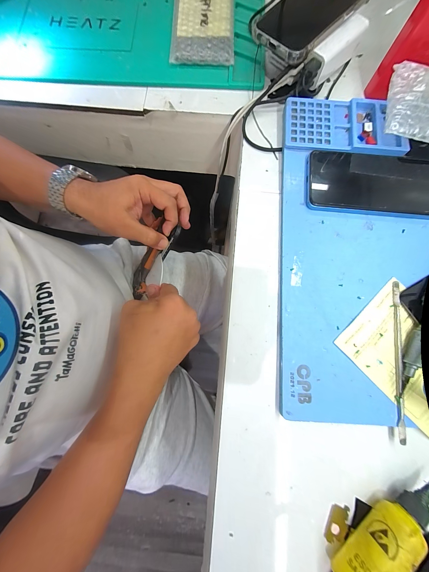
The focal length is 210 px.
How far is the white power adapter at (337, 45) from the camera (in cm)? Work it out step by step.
Edge pixels: (312, 75), (369, 22)
Real size across the line of sight ≈ 10.3 cm
Apparent size = √((369 − 312)² + (75 − 22)²) = 78 px
Distance = focal length × real size / apparent size = 210 × 10.3 / 78 = 27.7 cm
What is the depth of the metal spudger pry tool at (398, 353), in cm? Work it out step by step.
Edge pixels: (394, 281), (401, 445)
Real size across the line of sight ≈ 17.2 cm
Apparent size = √((401 − 394)² + (445 − 281)²) = 164 px
Distance = focal length × real size / apparent size = 210 × 17.2 / 164 = 22.0 cm
